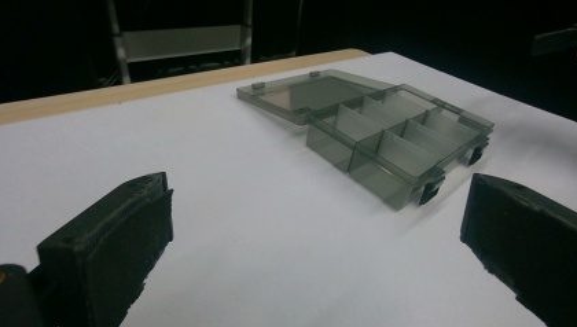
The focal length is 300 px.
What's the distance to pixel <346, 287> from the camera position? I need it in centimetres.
21.0 centimetres
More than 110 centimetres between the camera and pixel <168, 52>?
yes
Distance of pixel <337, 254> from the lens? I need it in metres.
0.231 metres
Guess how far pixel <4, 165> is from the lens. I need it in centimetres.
26.1 centimetres
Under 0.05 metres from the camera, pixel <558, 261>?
no
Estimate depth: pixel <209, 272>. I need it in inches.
8.1 inches
